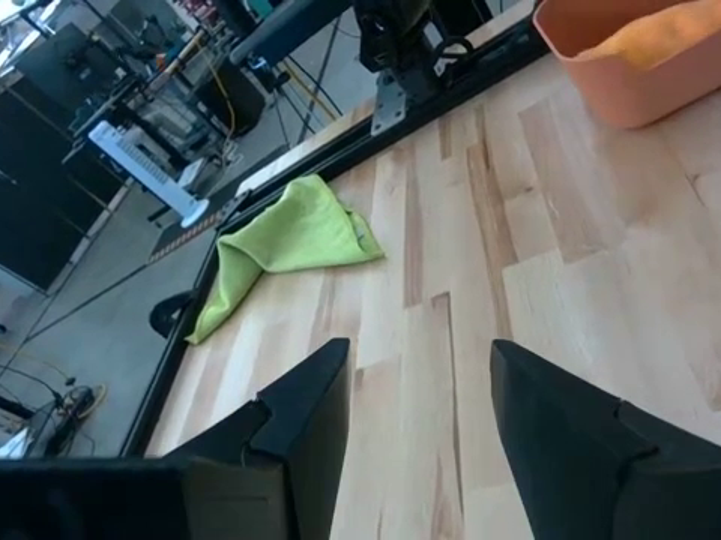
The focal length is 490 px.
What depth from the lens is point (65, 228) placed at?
4.761 meters

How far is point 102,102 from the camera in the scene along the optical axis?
3.565 meters

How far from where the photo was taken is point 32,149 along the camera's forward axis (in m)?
4.580

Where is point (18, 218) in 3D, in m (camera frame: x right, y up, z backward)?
(-3.094, 0.469, -4.475)

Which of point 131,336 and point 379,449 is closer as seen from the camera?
point 379,449

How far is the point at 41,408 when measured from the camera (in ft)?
9.653

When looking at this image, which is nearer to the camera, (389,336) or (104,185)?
(389,336)

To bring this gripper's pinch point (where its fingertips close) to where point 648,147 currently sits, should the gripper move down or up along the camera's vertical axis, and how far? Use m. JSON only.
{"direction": "up", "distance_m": 0.108}

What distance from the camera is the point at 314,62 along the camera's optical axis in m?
3.469

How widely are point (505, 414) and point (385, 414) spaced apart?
0.833 ft

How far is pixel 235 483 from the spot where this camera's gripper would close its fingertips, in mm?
70

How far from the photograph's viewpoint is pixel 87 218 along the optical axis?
4911 mm

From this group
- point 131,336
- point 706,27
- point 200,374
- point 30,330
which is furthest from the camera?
point 30,330

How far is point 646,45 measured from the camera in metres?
0.337

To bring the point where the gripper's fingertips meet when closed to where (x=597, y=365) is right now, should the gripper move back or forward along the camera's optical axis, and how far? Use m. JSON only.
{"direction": "forward", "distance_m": 0.155}

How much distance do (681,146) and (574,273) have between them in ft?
0.387

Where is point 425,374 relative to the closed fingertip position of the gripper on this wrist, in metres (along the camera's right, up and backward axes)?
(0.032, -0.053, -0.228)

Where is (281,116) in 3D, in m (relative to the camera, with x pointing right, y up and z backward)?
(-0.629, 1.234, -3.928)

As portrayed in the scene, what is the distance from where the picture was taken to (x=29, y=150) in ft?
14.962

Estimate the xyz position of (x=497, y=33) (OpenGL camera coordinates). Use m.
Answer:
(0.170, 0.293, -0.595)

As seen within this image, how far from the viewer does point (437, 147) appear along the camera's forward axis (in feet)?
1.732

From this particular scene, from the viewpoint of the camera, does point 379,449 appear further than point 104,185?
No

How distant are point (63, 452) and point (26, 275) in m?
2.566

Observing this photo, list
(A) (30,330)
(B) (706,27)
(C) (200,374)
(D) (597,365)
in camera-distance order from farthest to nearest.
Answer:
1. (A) (30,330)
2. (C) (200,374)
3. (B) (706,27)
4. (D) (597,365)

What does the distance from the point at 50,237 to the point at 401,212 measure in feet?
16.802

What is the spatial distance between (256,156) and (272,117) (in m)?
0.583

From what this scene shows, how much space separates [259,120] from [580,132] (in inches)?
164.41
